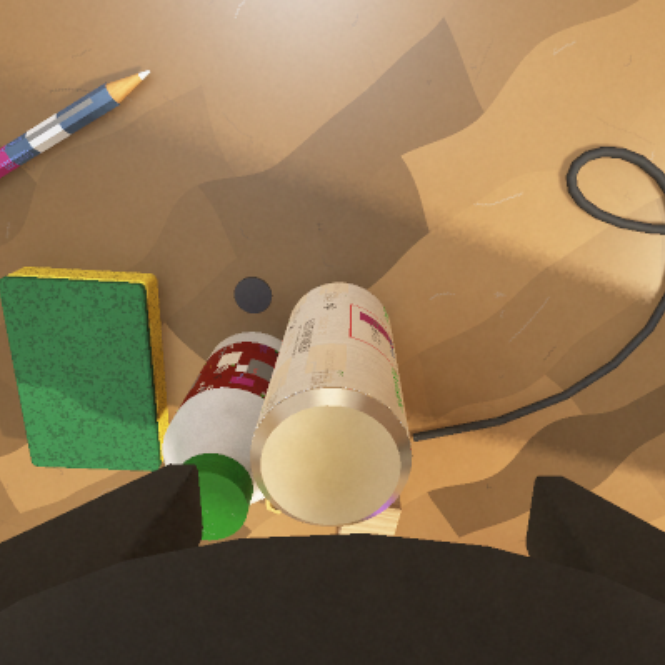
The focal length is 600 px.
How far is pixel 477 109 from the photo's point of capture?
280mm

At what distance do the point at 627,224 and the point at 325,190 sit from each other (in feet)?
0.48

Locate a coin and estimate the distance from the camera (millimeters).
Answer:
(252, 295), 312 millimeters

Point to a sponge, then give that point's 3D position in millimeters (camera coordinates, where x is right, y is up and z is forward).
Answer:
(87, 365), at (-119, -17, 303)

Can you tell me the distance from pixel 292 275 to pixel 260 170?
52mm

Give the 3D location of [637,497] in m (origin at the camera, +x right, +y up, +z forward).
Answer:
(0.184, -0.099, 0.347)

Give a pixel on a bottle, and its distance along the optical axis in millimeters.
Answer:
[224,429], 235 millimeters

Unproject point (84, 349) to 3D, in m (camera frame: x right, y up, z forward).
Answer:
(-0.119, -0.009, 0.300)

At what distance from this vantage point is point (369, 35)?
10.74 inches

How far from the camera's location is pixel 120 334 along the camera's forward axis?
0.974ft

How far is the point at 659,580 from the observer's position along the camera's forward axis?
0.240 feet

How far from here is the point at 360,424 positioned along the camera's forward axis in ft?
0.61

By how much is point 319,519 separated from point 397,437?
4.0 cm

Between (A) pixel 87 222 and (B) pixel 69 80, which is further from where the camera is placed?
(A) pixel 87 222

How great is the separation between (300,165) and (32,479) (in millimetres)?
236

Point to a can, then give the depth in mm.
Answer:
(334, 412), 185 mm

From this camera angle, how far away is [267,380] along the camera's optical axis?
0.893 ft

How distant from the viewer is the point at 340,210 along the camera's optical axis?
29.8 centimetres

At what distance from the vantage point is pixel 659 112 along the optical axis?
0.910 ft

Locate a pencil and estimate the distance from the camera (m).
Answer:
(49, 132), 0.282 m
